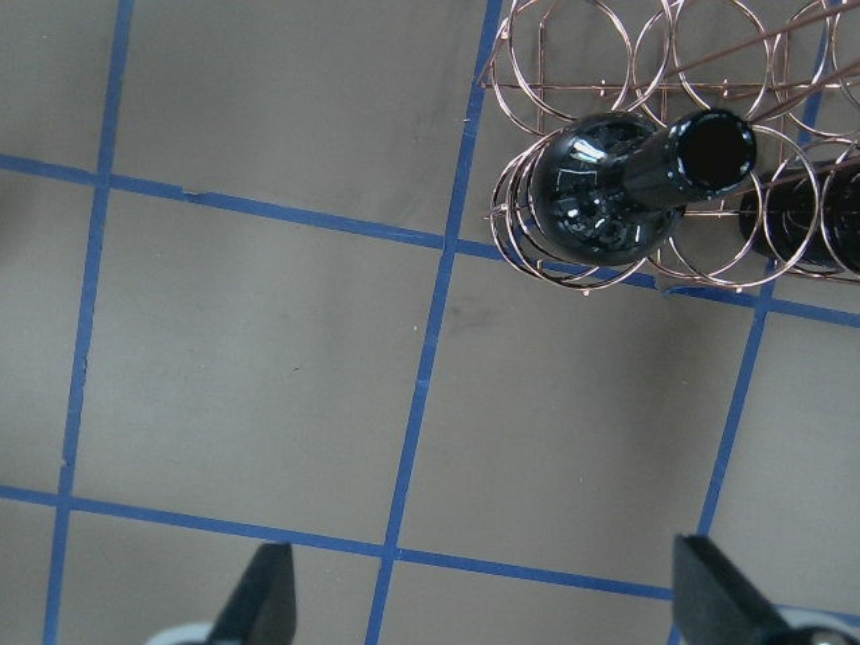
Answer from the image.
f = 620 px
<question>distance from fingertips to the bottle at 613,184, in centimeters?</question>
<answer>16.2 centimeters.</answer>
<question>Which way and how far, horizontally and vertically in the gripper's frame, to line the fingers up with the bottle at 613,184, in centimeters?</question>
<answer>6.2 centimeters to the right, then 10.6 centimeters up.</answer>
